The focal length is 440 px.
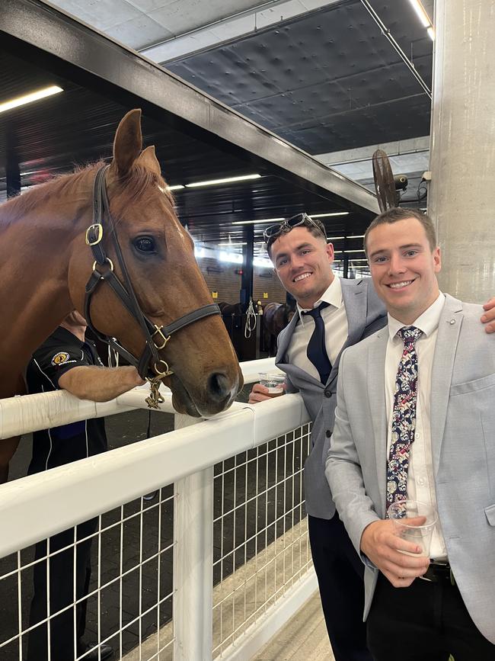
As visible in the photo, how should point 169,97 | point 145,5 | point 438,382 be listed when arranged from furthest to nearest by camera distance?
point 145,5 > point 169,97 > point 438,382

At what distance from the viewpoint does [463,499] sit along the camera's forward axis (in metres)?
0.93

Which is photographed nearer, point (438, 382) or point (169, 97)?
point (438, 382)

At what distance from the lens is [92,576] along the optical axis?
257 cm

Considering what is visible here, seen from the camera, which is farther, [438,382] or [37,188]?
[37,188]

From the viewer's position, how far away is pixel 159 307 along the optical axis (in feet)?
4.40

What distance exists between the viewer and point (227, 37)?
5707 millimetres

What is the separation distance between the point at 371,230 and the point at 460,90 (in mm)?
1229

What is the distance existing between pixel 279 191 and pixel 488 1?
6.21 metres

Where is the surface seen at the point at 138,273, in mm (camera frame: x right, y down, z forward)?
(-336, -176, 1354)

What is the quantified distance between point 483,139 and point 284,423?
1515mm

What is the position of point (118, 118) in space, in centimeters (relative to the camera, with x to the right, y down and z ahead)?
(-134, -220, 457)

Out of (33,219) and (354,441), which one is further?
(33,219)

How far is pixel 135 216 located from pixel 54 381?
69 centimetres

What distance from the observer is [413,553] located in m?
0.88

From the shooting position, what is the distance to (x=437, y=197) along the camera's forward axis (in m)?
2.04

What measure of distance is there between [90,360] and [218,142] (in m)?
4.00

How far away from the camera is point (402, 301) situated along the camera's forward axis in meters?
1.09

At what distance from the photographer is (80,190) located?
1477 mm

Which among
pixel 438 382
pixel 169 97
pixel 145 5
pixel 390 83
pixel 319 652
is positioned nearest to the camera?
pixel 438 382

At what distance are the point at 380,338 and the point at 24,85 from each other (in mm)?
4157

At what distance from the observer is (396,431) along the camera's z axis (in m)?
1.05

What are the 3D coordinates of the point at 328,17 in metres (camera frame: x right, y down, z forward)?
(0.95, -3.65, 5.13)
